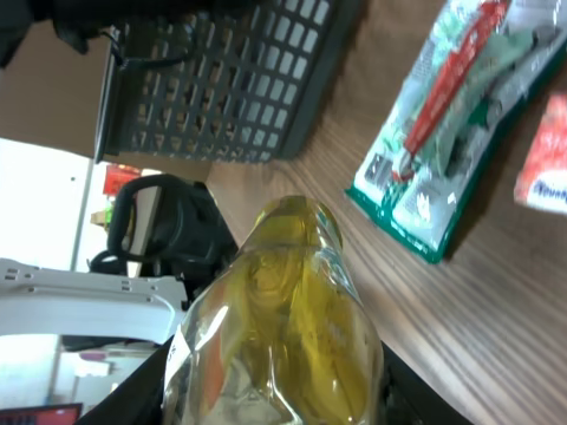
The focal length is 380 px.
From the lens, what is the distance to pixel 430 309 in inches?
13.56

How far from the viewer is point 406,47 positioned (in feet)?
1.373

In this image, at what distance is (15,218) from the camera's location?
237.0 centimetres

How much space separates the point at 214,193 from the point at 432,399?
34.11 inches

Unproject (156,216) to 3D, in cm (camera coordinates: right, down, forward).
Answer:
(-69.2, 2.3, 207.0)

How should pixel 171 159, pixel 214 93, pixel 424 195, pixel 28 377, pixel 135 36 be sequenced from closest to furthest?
1. pixel 424 195
2. pixel 135 36
3. pixel 214 93
4. pixel 171 159
5. pixel 28 377

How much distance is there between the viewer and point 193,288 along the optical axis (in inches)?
17.64

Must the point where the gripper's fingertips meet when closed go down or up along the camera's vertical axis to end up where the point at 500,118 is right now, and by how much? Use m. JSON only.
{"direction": "up", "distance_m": 0.107}

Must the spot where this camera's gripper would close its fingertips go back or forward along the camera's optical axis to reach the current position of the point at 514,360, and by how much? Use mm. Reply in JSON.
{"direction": "forward", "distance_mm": 183}

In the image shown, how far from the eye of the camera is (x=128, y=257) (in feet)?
6.811

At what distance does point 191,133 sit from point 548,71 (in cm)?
38.0

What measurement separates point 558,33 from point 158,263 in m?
2.080

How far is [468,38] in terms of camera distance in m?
0.285

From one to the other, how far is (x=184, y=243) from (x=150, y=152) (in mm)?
1597

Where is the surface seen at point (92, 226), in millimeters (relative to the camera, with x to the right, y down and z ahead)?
(-1301, 93, 2574)

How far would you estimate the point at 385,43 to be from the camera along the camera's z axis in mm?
449

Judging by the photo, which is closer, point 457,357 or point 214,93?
point 457,357

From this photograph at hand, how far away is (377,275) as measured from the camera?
0.409m

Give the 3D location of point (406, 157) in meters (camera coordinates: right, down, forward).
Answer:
(0.104, -0.046, 0.325)

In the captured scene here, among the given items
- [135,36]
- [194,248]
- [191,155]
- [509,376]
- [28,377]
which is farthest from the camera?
[28,377]

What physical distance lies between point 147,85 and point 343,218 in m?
0.280

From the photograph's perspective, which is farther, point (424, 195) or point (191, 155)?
point (191, 155)

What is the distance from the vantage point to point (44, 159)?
7.400 feet

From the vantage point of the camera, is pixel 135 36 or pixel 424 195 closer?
pixel 424 195

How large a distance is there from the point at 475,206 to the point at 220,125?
0.326 meters

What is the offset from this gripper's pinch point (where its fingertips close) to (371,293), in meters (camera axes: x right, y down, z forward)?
(0.096, 0.052, 0.317)

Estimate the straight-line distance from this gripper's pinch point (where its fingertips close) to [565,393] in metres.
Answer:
0.253
